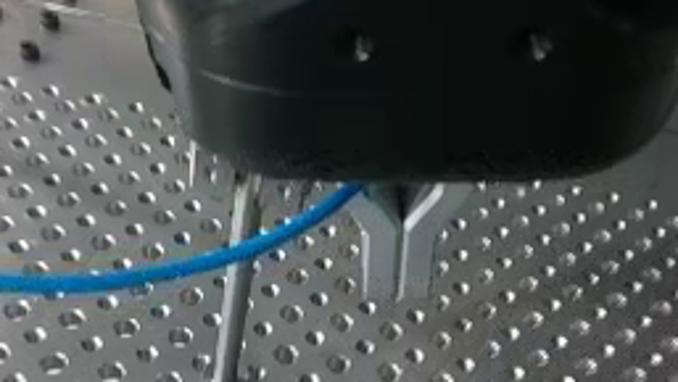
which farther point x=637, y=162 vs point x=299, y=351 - point x=637, y=162
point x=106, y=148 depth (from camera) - 14.4 inches
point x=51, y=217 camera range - 13.0 inches
